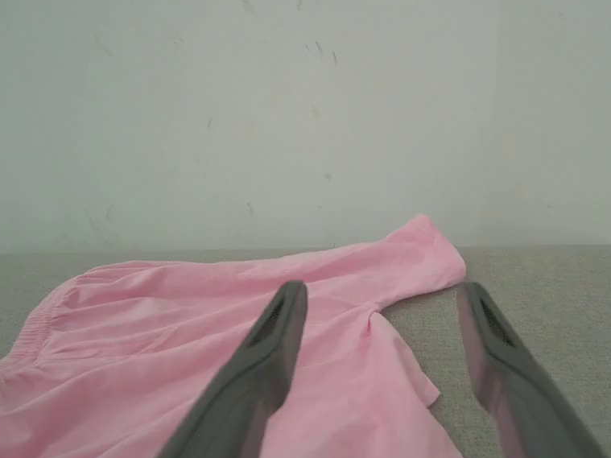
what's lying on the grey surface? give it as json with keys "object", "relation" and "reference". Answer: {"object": "pink fabric", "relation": "on", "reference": "grey surface"}
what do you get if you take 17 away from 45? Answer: 45 minus 17 is 28.
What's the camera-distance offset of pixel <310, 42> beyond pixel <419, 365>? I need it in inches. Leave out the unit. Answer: 10.4
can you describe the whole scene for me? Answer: a crumpled piece of soft pink fabric is spread over a plain grey surface, with a pale, slightly scuffed wall behind it. two dark, blurry gripper fingers poke in from the bottom of the view.
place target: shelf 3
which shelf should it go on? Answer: shelf 3
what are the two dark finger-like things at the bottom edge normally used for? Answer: they're normally used for gripping and picking things up.
